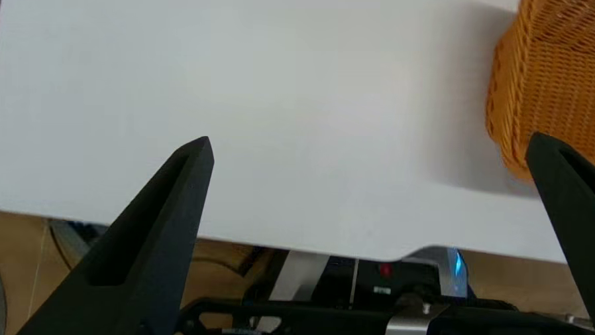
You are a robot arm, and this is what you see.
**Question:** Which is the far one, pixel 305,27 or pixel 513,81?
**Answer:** Pixel 305,27

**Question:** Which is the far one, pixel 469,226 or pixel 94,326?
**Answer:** Pixel 469,226

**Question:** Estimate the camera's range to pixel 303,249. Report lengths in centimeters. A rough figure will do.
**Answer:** Roughly 44 cm

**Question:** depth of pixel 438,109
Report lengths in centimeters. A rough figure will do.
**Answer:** Roughly 46 cm

